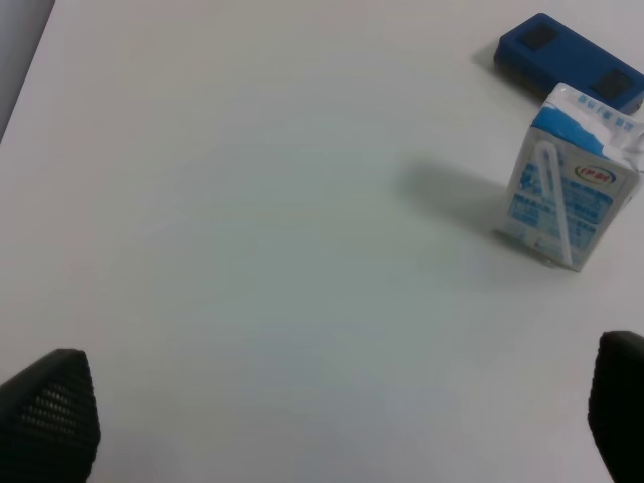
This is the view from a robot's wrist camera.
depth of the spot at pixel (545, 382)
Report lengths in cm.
Depth: 31.9 cm.
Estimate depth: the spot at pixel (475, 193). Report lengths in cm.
The camera is 38.7 cm from the spot at pixel (475, 193).
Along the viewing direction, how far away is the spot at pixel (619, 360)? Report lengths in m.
Close to 0.110 m.
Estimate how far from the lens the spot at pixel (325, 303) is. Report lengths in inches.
That's 13.4 in.
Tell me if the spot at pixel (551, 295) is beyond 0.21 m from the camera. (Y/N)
Y
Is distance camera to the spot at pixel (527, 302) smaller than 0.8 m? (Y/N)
Y
